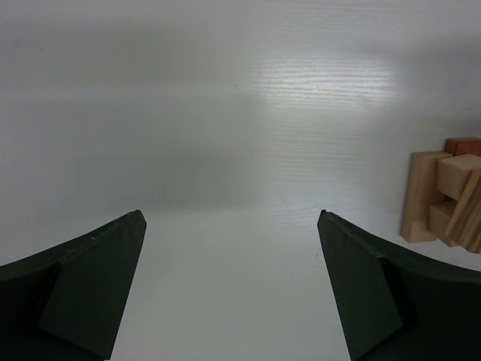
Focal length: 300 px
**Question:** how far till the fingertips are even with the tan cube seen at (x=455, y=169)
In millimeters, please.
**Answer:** About 80 millimetres along the axis.

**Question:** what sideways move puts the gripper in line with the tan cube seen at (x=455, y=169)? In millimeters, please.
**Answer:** It comes to 183 millimetres right.

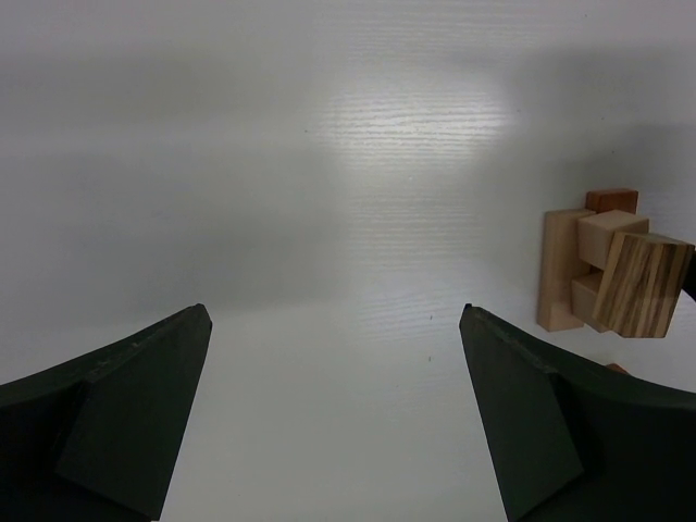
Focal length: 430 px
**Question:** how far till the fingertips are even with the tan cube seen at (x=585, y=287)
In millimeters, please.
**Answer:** About 89 millimetres along the axis.

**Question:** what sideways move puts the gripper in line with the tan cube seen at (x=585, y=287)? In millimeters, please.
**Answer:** It comes to 167 millimetres right.

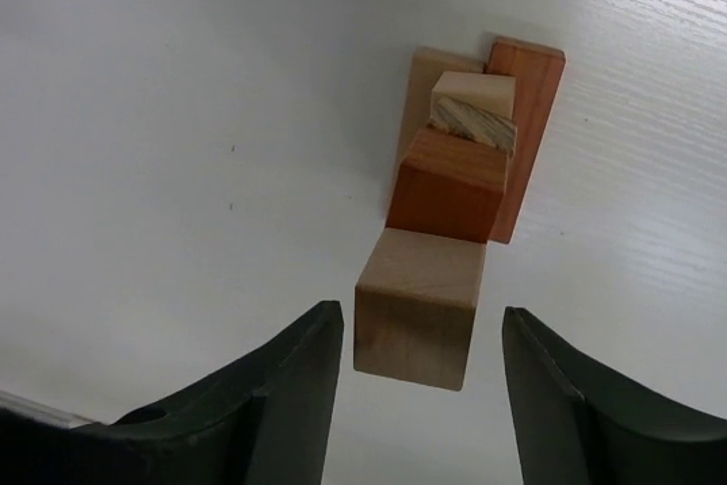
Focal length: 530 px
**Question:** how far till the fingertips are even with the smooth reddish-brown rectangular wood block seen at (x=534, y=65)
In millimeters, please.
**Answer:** About 109 millimetres along the axis.

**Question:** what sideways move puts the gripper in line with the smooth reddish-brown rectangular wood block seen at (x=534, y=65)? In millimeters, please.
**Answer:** It comes to 46 millimetres right.

